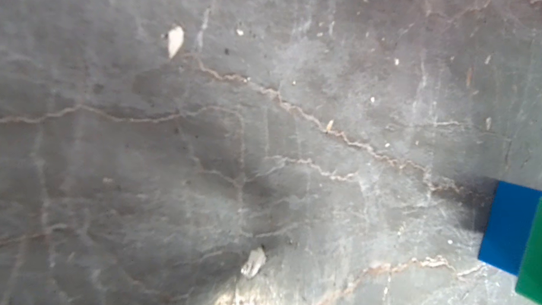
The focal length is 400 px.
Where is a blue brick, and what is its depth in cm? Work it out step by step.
Location: (513, 201)
Opposite edges: (493, 266), (524, 186)
Apparent span = √((524 − 493)² + (266 − 186)²) = 86 px
True span ≈ 3.2 cm
Depth = focal length × true span ÷ apparent span = 400 × 3.2 ÷ 86 = 14.9 cm
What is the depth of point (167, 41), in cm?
9.3
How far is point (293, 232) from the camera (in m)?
0.116
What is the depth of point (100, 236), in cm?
9.0
